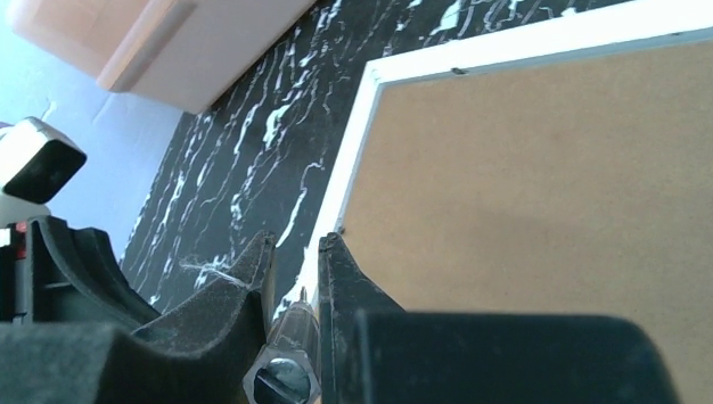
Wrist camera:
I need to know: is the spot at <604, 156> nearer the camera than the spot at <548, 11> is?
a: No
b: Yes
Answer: b: Yes
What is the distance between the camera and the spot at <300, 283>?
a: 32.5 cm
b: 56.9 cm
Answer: a: 32.5 cm
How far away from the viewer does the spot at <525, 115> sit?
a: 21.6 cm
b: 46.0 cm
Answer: a: 21.6 cm
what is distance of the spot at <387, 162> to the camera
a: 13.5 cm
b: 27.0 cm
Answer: b: 27.0 cm
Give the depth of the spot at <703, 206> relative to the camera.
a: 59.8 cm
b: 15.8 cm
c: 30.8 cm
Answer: b: 15.8 cm
